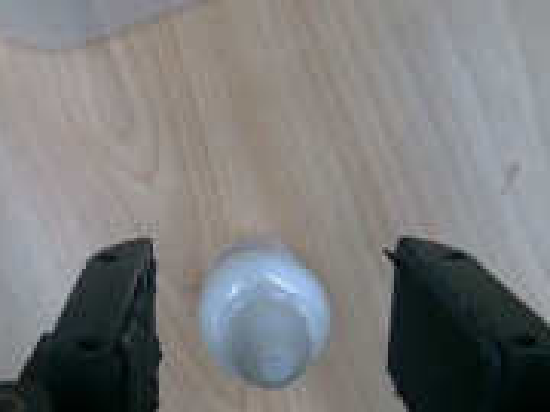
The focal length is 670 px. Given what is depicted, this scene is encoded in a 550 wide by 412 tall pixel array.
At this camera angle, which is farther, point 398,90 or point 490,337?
point 398,90

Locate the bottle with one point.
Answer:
(267, 315)

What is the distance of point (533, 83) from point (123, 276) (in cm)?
15.5

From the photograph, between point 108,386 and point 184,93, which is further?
point 184,93

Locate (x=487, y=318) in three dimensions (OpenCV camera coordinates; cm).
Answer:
(2.4, 1.3, 7.8)

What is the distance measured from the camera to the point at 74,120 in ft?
0.633

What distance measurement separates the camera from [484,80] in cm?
20.3

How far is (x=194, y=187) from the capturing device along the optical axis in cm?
19.8

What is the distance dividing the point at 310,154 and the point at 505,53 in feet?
0.209

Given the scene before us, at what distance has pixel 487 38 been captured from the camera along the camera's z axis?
0.662 ft

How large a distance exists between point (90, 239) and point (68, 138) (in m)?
0.031

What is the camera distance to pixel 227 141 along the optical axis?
0.648ft

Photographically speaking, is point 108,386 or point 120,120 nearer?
point 108,386

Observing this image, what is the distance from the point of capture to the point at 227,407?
0.204 meters

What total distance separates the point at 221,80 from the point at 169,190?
36mm

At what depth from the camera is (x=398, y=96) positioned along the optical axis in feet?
0.659

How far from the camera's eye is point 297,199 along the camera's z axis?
20.1cm

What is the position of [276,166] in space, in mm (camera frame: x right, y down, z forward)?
(0, -12, 199)
